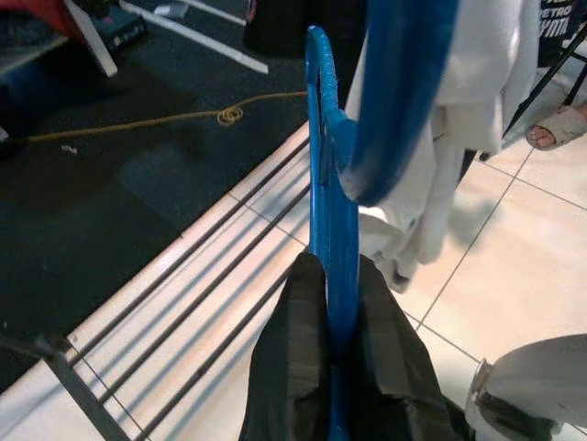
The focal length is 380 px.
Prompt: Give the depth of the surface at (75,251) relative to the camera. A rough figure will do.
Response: 99 cm

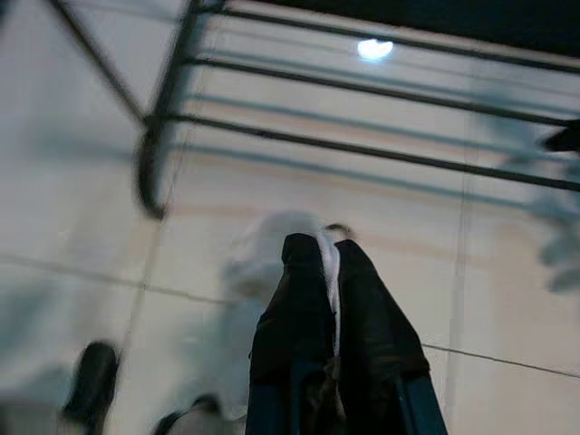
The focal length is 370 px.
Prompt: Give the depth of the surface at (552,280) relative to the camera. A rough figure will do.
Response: 67 cm

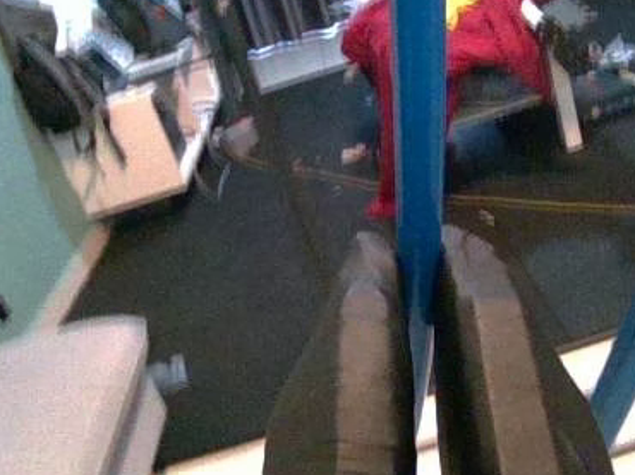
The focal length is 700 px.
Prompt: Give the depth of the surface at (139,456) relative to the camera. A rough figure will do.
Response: 117 cm

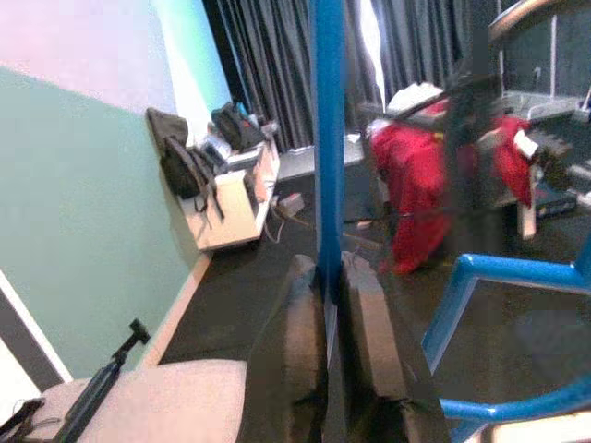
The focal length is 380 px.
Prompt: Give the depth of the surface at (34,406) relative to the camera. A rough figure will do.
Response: 83 cm

